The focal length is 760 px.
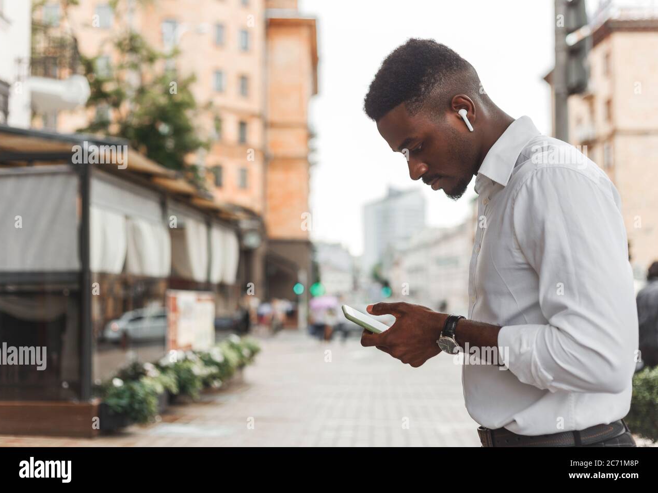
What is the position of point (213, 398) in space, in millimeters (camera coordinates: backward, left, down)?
(-12554, 1899, 2497)

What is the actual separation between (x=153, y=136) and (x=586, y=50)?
61.9 ft

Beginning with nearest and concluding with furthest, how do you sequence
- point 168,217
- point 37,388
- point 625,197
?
point 37,388, point 168,217, point 625,197

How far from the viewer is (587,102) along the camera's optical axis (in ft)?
157

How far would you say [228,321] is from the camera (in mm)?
16109

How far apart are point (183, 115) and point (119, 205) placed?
14.6m

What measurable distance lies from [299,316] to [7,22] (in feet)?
119

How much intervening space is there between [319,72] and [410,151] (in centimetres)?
6942

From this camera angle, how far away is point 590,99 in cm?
4704

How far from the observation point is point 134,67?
2290cm

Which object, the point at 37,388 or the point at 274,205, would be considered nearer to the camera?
the point at 37,388

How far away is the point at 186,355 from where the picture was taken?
11.9 meters

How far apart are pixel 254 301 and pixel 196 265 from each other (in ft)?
87.9

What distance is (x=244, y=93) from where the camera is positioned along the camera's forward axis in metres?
47.2

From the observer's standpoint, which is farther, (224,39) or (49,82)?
(224,39)

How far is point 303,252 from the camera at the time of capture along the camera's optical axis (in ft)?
163

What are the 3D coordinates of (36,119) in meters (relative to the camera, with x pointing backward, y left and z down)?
(-25.51, 9.75, -4.25)

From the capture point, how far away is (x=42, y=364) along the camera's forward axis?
8.63 meters

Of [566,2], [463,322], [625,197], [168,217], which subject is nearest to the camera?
[463,322]

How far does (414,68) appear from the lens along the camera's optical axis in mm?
1836

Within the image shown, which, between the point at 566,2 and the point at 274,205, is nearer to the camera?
the point at 566,2

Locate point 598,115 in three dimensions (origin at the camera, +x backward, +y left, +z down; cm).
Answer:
(-4638, -1638, -797)

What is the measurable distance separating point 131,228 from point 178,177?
0.94 meters
